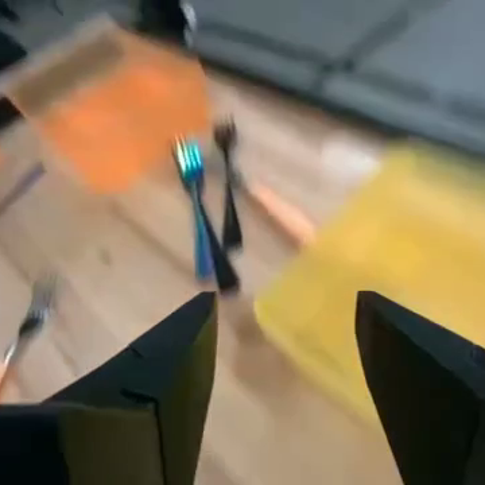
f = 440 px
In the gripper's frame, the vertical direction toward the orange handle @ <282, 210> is down.
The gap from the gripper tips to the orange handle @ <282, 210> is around 240 millimeters.
